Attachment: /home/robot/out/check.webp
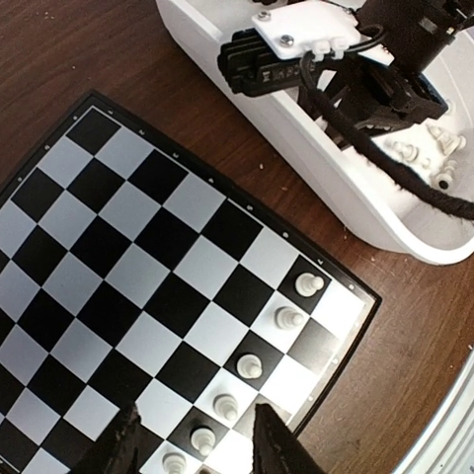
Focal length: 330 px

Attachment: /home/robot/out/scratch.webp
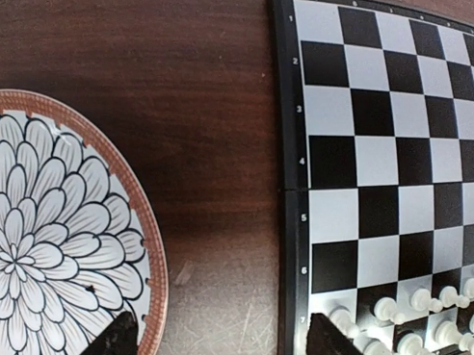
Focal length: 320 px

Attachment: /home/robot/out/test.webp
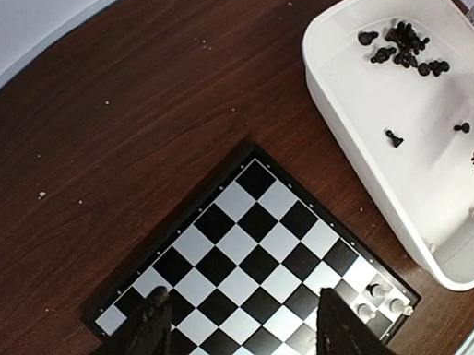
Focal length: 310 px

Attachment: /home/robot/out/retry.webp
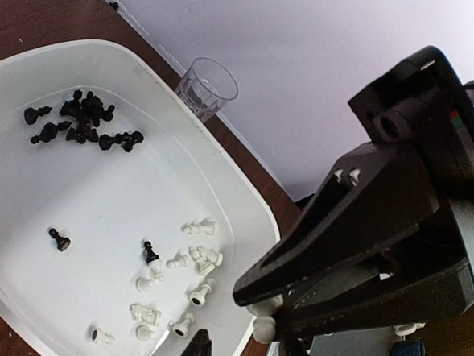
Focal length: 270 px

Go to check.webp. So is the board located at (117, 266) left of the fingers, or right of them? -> left
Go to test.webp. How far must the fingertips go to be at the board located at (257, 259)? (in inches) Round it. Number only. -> 9
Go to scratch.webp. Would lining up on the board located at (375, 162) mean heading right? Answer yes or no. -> Yes.
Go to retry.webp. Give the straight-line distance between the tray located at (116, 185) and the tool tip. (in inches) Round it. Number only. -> 10
